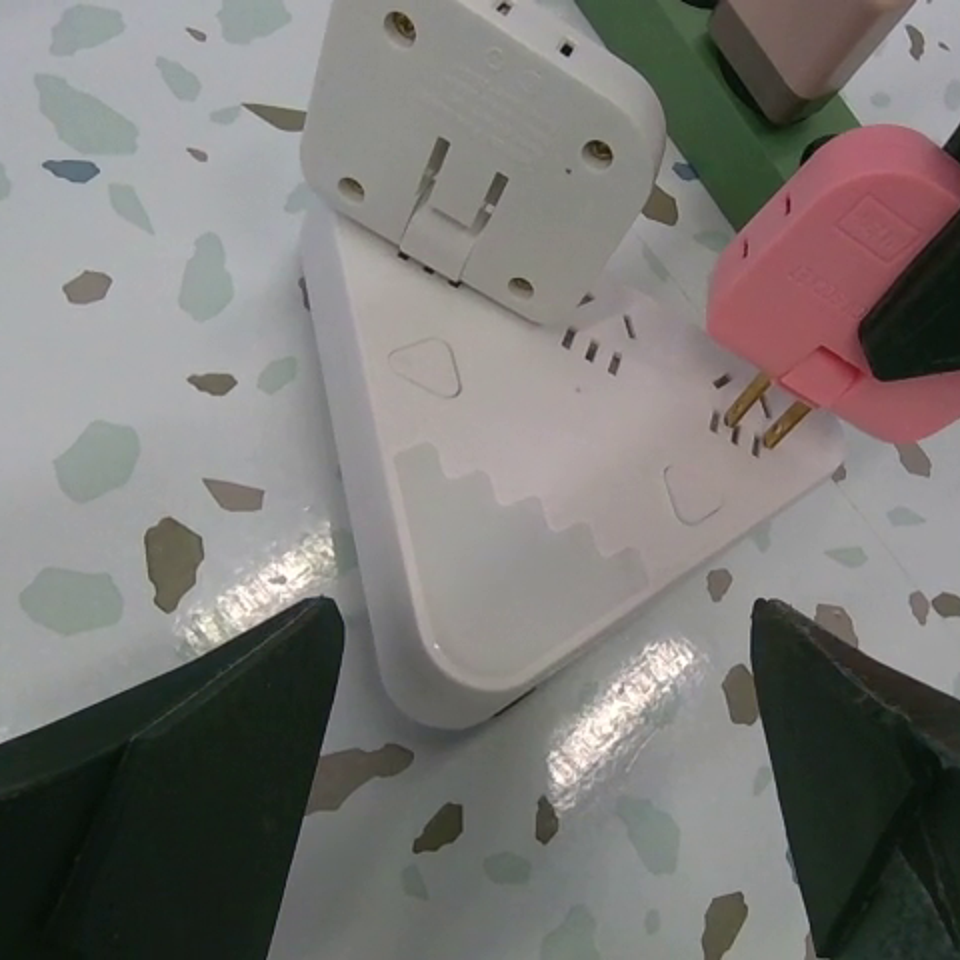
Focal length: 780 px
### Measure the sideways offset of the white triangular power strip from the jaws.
Left 0.6 centimeters

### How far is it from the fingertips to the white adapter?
9.0 centimeters

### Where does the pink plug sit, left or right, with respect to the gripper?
Right

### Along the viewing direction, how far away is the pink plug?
15.0 centimeters

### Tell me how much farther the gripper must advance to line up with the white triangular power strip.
2.2 centimeters

